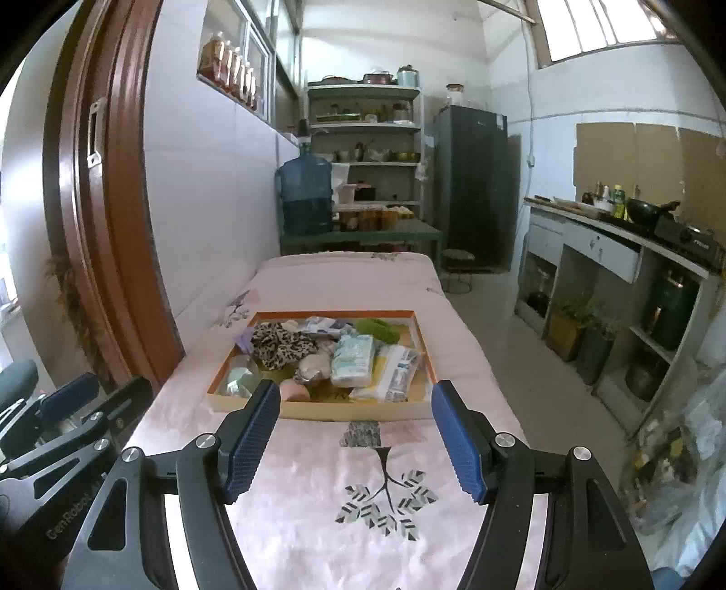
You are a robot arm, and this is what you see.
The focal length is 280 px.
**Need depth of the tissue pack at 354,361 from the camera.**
Approximately 354 mm

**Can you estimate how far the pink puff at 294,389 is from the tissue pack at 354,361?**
Approximately 84 mm

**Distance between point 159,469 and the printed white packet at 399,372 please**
Approximately 325 mm

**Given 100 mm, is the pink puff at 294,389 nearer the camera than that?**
No

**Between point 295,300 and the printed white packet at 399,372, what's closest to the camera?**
The printed white packet at 399,372

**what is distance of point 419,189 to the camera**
Approximately 2278 mm

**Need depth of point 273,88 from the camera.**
Approximately 1191 mm

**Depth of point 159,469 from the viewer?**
Approximately 60 mm

